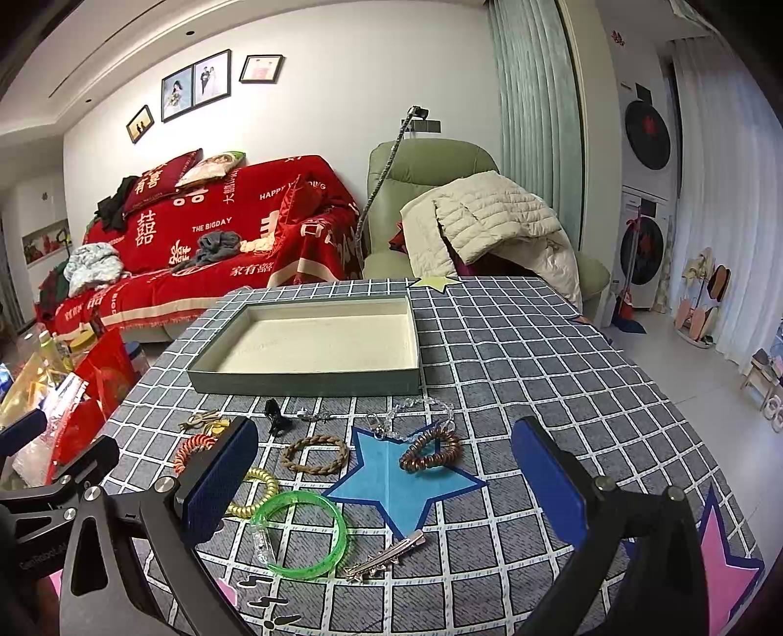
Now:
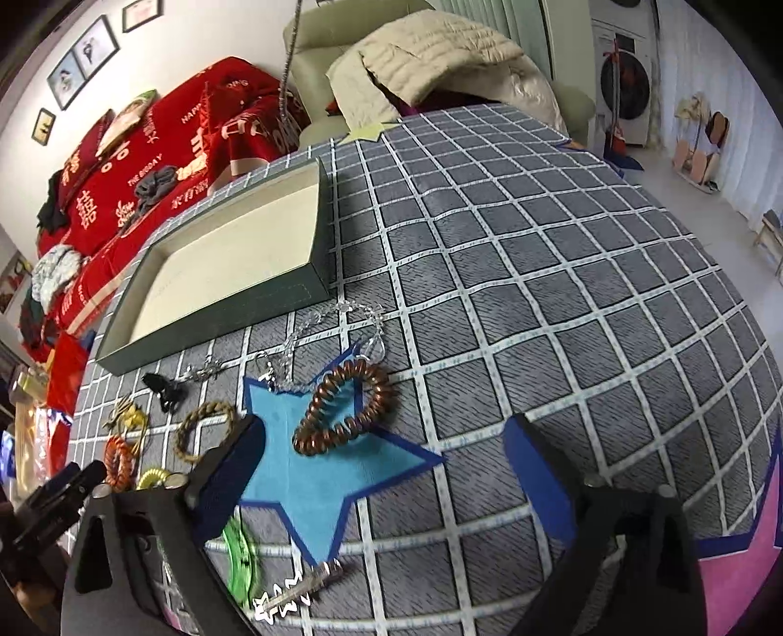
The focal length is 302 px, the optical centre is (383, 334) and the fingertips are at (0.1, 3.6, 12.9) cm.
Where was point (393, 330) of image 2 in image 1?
[458, 419]
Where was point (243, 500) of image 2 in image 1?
[348, 499]
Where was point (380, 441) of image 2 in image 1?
[450, 471]
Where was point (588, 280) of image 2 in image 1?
[572, 407]
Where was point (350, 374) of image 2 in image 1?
[435, 436]
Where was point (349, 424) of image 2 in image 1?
[436, 459]
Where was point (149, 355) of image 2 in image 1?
[245, 390]
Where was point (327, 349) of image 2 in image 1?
[416, 422]
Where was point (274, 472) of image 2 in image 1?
[375, 484]
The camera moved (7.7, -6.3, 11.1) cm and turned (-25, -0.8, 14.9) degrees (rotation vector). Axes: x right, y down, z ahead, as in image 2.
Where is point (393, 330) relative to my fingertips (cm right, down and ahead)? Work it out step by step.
Match in image 1: (458, 419)
Lens distortion: too large to triangulate
Estimated depth ≈ 18.1 cm
Right of the camera = (x − centre x) × depth ÷ focal length = (393 − 383) × 18.1 ÷ 302 = 0.6 cm
Down from the camera = (y − centre y) × depth ÷ focal length = (330 − 334) × 18.1 ÷ 302 = -0.2 cm
From the fingertips = (right, down, depth) − fingertips = (0.6, -0.2, 18.1) − (0.1, 3.6, 12.9) = (0.5, -3.8, 5.2) cm
Is that point where the fingertips would close? no
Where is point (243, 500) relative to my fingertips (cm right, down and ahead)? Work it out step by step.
Match in image 1: (348, 499)
Lens distortion: large, but it mostly cancels out here
Corrected for the turn = (348, 499) rotated by (25, 0.8, -14.9) degrees = (379, 357)
Disparity in y = 357 − 500 = -143 px
Pixels from centre = 357 − 334 = 23 px
Depth = (focal length × move down − pixels from centre × move ahead) ÷ disparity = (302 × (-6.3) − 23 × 11.1) ÷ (-143) = (-1902.6 − 255.3) ÷ (-143) = -2157.9 ÷ (-143) = 15.1 cm
Right of the camera ≈ -8.6 cm
Down from the camera ≈ 10.2 cm
From the fingertips = (right, down, depth) − fingertips = (-8.6, 10.2, 15.1) − (0.1, 3.6, 12.9) = (-8.7, 6.6, 2.2) cm
Is that point where the fingertips would close? no
